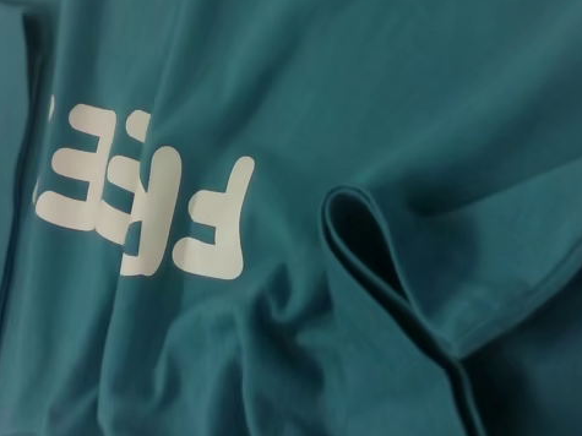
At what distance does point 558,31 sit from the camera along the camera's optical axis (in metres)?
0.212

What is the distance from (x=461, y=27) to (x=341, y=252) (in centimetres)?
8.1

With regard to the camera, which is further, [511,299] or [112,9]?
[112,9]

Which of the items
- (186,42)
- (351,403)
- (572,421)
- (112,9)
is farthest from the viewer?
(112,9)

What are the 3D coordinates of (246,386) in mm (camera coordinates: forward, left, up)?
(246, 15, -55)

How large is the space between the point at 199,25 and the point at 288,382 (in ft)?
0.465

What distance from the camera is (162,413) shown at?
0.905 ft

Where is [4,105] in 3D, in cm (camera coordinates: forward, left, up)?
(36.2, 14.0, 5.5)

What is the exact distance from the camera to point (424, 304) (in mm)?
217

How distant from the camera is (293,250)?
0.813 ft

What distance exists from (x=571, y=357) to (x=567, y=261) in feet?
0.083

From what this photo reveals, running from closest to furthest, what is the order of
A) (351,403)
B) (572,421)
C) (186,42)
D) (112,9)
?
(572,421) → (351,403) → (186,42) → (112,9)

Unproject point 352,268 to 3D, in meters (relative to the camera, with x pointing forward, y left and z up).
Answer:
(0.236, -0.019, -0.016)

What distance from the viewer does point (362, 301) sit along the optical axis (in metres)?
0.233

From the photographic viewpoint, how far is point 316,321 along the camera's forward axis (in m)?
0.244

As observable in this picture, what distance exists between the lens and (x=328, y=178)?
253 millimetres

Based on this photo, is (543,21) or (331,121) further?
(331,121)

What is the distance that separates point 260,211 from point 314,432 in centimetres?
7.7

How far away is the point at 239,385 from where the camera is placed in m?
0.250

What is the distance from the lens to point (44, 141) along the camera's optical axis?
13.49 inches

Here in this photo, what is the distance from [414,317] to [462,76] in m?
0.075

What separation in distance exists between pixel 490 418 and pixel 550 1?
121 mm

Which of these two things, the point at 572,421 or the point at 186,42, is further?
the point at 186,42
